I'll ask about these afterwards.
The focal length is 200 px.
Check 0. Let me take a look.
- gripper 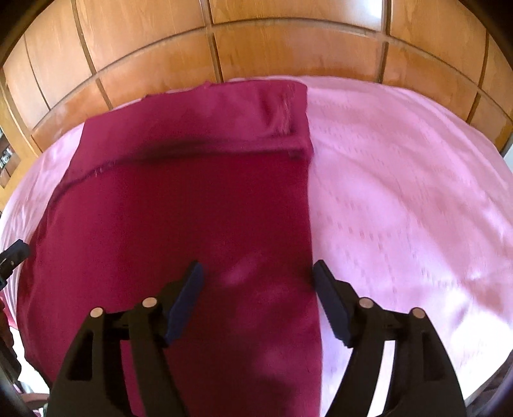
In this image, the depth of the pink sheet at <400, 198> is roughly 0.152m.
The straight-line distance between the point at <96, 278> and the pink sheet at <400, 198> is 0.293m.
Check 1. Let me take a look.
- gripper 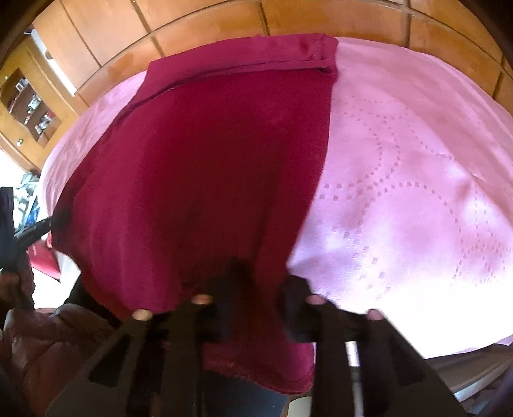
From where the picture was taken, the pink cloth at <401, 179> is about 0.133m away.
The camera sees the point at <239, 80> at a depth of 0.195m.
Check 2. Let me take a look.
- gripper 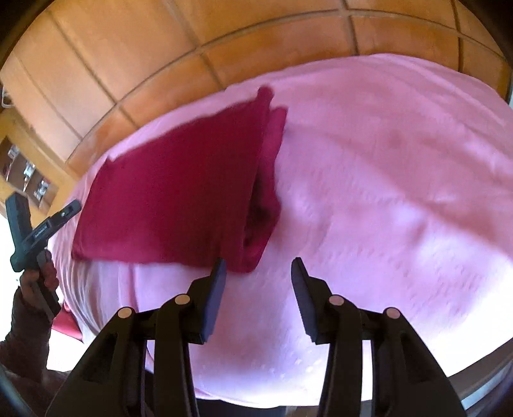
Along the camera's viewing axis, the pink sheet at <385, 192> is 0.158m out.
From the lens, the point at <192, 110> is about 0.431m away.
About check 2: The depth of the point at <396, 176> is 0.161m.
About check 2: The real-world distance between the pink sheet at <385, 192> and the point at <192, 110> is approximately 0.460m.
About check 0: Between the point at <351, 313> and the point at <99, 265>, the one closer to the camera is the point at <351, 313>.
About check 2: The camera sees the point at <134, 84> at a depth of 0.458m.
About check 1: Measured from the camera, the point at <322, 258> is 0.128m away.
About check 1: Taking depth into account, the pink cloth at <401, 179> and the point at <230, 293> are 0.156m apart.
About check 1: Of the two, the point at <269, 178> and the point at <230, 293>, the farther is the point at <269, 178>.
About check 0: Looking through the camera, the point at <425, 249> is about 0.122m away.
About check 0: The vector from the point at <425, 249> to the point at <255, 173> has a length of 0.168m.
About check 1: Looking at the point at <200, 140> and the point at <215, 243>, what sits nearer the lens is the point at <215, 243>.
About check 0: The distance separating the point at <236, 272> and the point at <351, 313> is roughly 0.080m.
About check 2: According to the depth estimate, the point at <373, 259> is 0.138m from the camera.
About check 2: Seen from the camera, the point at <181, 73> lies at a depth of 0.448m.
